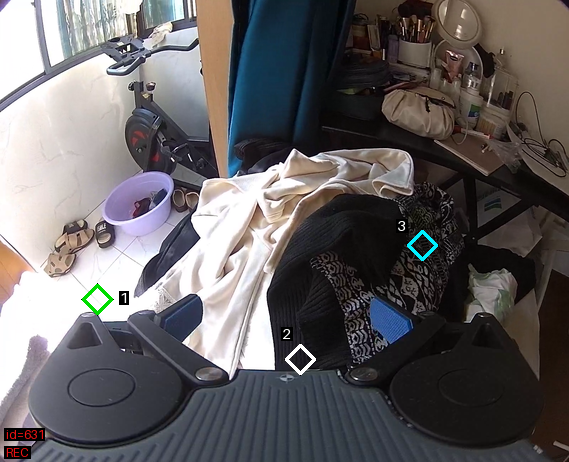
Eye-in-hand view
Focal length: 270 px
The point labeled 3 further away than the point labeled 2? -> Yes
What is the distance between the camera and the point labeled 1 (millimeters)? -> Somewhere near 1062 mm.
